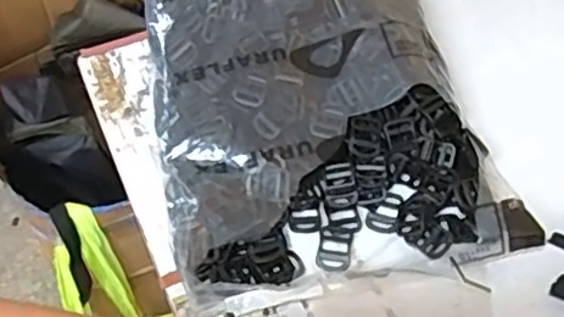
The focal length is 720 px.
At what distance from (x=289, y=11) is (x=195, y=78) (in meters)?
0.11

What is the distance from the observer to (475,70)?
2.222 ft

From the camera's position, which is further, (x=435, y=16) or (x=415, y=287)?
(x=435, y=16)

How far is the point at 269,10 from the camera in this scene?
649 mm

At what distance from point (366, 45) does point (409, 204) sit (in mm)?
143

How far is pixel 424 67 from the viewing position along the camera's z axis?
1.933 ft

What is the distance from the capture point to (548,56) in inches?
27.04

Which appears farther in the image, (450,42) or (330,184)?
(450,42)

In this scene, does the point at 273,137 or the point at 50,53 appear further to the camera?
the point at 50,53

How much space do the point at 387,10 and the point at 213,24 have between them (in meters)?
0.16

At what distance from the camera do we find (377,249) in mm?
564

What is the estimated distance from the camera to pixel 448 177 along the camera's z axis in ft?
1.93

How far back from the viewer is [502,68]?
679mm

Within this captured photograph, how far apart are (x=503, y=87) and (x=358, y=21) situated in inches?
6.17

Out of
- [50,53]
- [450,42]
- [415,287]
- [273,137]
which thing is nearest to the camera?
[415,287]

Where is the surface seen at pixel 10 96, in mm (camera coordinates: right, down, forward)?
(-399, -91, 1072)

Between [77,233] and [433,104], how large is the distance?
0.49 meters

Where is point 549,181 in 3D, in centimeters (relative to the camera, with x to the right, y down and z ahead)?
(22.7, 1.9, 59.6)

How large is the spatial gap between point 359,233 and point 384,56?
155 millimetres

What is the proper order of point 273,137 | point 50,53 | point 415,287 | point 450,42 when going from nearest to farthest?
point 415,287 < point 273,137 < point 450,42 < point 50,53

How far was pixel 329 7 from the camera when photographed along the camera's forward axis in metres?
0.64

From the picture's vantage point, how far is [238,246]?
55.0cm

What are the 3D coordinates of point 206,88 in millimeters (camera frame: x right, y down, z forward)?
(-64, -60, 612)
